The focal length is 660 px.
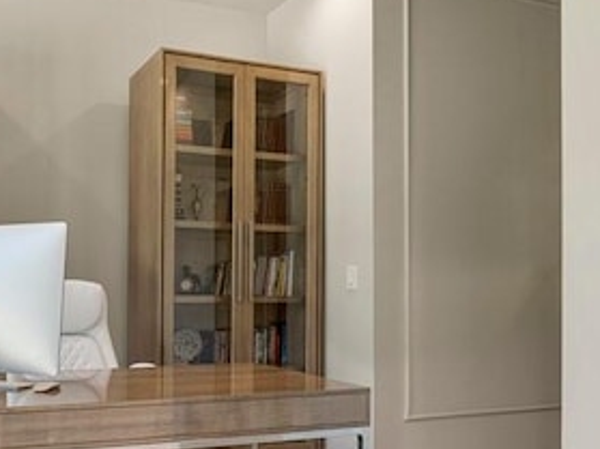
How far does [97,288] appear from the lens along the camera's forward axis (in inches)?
100

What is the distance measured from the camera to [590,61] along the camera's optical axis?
242 cm

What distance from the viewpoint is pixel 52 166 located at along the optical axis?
3321 mm

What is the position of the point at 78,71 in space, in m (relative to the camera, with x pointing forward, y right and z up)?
(3.45, -1.19, 0.82)

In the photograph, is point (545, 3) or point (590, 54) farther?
point (545, 3)

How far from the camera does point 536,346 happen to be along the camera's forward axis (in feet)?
12.2

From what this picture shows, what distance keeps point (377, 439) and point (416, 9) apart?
6.72 feet

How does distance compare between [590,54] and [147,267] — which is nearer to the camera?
[590,54]

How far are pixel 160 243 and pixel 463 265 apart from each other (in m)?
1.49

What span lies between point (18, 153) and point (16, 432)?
2111mm

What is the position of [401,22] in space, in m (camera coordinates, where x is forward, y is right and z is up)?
(3.41, 0.43, 0.94)

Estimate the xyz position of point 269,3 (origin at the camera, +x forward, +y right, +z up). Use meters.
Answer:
(3.99, -0.21, 1.26)

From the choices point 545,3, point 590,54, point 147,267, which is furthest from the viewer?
point 545,3

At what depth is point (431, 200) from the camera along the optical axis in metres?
3.42

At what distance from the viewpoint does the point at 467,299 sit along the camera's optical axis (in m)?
3.49

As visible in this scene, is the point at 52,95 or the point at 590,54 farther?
the point at 52,95

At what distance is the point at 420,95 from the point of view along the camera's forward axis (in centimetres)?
343

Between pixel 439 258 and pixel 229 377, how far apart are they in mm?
1575

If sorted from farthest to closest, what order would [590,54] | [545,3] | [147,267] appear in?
[545,3], [147,267], [590,54]

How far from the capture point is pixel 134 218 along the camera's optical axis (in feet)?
11.3

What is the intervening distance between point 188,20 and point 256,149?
94 cm

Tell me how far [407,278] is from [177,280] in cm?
110

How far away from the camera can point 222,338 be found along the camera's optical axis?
132 inches
